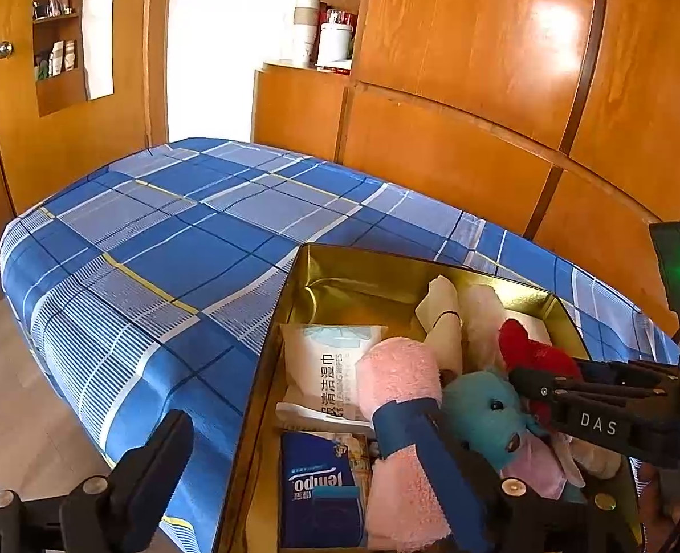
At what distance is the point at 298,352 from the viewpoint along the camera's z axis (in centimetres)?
24.2

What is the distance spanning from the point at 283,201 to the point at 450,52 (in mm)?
372

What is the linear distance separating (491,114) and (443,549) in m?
0.567

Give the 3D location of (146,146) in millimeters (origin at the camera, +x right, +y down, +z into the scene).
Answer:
(-968, -702, 1523)

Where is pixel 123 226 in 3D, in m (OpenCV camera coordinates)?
(-0.271, -0.071, 0.382)

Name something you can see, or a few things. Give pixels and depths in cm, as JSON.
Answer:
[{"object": "blue plaid bed", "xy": [170, 229], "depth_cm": 38.9}]

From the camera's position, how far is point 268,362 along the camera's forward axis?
0.706 ft

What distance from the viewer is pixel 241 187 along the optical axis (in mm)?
508

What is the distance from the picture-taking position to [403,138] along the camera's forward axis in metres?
0.586

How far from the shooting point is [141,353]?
0.764ft

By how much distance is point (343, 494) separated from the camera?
0.524 feet

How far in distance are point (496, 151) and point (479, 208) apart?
0.353ft

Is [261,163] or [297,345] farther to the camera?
[261,163]

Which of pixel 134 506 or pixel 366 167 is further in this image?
pixel 366 167

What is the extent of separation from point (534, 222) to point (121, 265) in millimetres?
606

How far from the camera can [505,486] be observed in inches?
2.69

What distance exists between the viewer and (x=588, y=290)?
450 millimetres

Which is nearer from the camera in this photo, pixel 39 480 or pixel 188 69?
pixel 39 480
